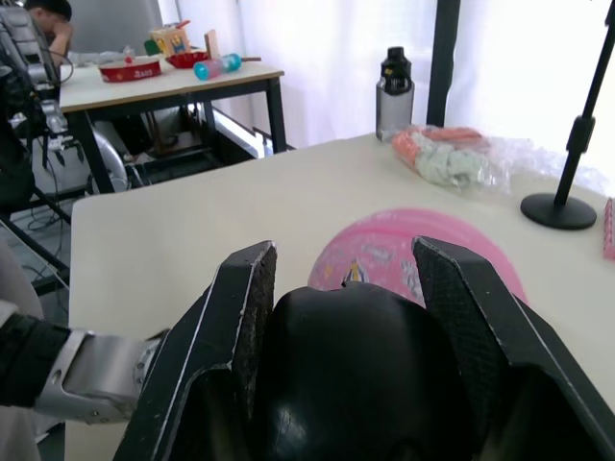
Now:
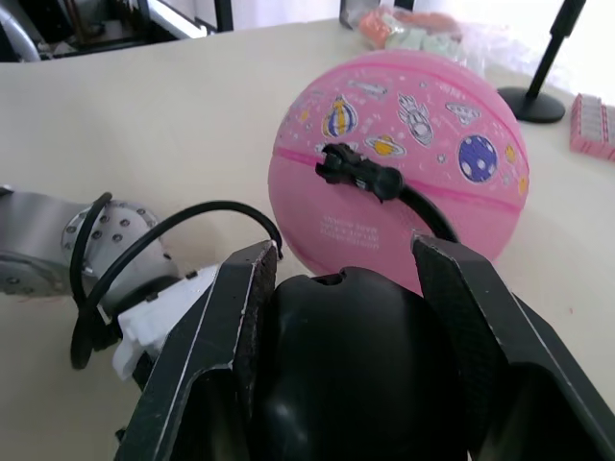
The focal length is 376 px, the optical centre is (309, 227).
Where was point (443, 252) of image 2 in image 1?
on the gripper
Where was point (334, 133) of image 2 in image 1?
hidden
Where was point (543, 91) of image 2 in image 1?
[572, 196]
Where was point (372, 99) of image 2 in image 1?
[379, 263]
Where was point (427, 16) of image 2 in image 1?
[454, 132]
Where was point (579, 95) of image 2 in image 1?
[610, 199]
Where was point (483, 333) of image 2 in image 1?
on the gripper
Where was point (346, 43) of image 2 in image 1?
[381, 157]
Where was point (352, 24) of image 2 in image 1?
[386, 141]
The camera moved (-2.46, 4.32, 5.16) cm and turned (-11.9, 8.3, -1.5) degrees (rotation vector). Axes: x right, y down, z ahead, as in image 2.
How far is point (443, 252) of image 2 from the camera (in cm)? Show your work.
Same point in image 1: it moves with the camera, so can't triangulate
Estimated depth: about 8.0 cm
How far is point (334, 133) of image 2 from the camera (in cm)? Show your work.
Same point in image 1: hidden, so can't triangulate
Estimated depth: about 21.0 cm
